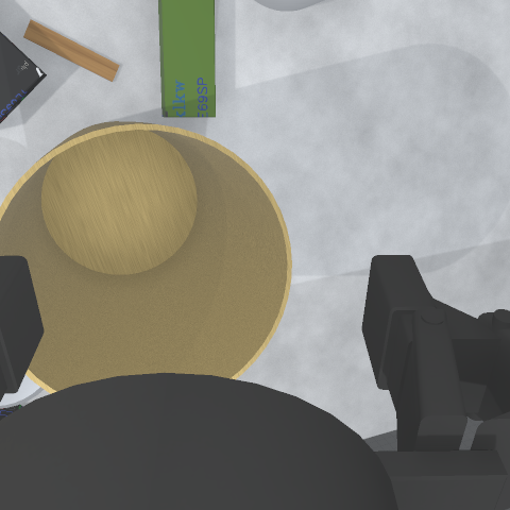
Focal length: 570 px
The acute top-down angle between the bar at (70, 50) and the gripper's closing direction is 26°.
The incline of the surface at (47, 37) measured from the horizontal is 0°.
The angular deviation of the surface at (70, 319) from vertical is 1°.
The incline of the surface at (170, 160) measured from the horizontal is 0°.
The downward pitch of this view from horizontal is 68°.
